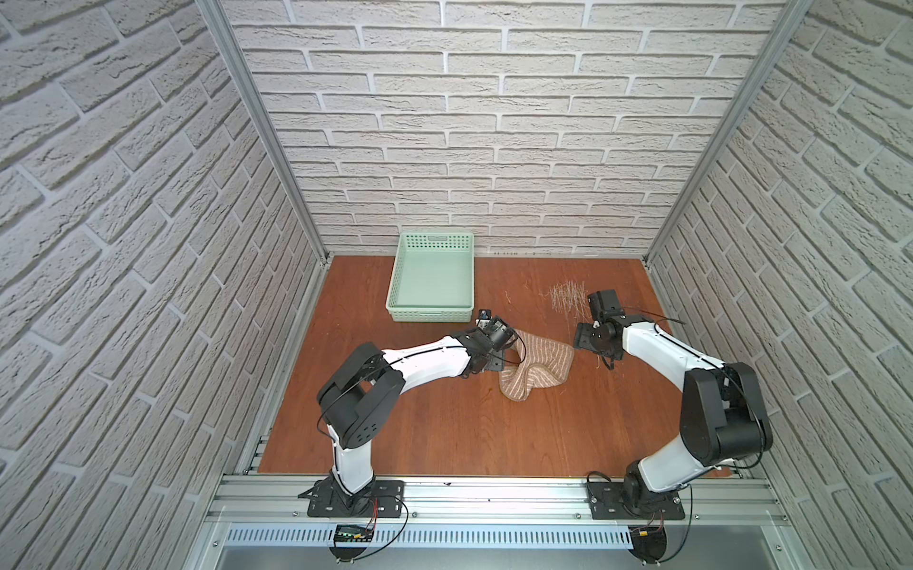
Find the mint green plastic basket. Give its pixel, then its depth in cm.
(433, 277), 117.4 cm
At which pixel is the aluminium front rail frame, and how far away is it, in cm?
(512, 512), 75.2 cm
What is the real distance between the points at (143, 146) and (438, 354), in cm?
59.5
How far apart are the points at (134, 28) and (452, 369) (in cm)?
76.1
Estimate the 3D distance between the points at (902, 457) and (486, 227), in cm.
101.2
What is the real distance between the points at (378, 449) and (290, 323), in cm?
50.0
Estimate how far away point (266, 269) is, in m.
0.928
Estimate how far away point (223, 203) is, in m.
0.761
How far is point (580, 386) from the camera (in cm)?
93.6
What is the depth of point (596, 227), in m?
1.186
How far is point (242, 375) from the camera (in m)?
0.844
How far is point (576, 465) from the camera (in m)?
0.810
